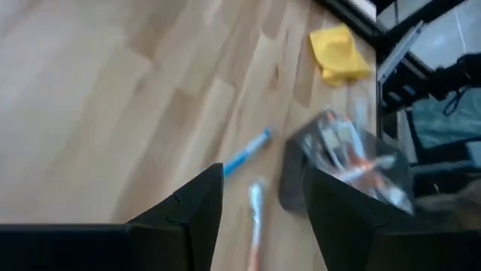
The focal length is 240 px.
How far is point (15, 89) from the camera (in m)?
0.244
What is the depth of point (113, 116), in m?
0.282
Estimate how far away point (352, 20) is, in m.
0.608
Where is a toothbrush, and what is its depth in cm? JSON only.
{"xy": [256, 191], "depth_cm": 34.2}
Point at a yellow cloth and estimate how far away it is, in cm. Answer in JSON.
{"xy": [340, 59], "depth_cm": 50.5}
